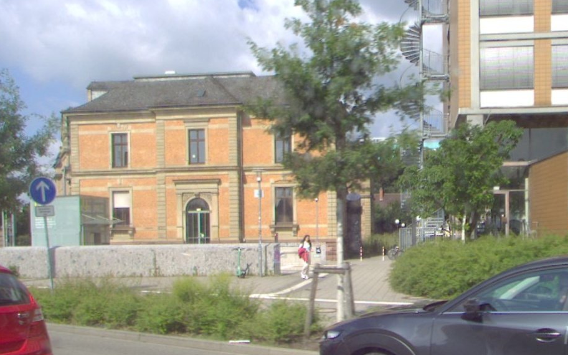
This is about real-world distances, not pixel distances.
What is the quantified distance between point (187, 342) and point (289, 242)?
26756 millimetres

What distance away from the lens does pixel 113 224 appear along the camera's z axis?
155ft

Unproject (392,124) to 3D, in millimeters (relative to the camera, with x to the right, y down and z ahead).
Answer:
(1562, -719, 8740)

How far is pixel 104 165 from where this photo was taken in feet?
157

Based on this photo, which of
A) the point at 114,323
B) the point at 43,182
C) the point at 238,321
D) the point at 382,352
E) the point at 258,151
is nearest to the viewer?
the point at 382,352

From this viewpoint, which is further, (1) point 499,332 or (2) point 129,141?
(2) point 129,141

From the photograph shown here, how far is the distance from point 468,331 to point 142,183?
44.2 metres

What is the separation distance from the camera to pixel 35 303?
20.0 ft

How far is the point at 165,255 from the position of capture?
27.0 meters

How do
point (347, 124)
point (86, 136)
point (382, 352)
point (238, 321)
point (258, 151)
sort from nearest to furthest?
point (382, 352) → point (347, 124) → point (238, 321) → point (258, 151) → point (86, 136)

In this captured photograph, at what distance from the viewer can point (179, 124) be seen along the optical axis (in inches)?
1816

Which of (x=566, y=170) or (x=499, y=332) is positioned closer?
(x=499, y=332)

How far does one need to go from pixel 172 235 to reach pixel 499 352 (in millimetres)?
42311

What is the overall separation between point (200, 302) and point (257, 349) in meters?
2.01

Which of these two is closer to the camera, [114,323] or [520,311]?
[520,311]

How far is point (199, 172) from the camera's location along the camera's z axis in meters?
45.4

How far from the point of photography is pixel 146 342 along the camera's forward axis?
1040cm

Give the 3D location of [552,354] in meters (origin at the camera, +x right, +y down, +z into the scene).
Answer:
(1.94, 1.21, 4.13)

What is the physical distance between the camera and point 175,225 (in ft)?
149

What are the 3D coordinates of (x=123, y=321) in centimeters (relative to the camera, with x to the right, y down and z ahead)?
(-307, 266, 1197)

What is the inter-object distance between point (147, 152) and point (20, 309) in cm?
4216

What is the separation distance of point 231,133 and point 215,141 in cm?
130

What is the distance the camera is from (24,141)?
17.1 meters
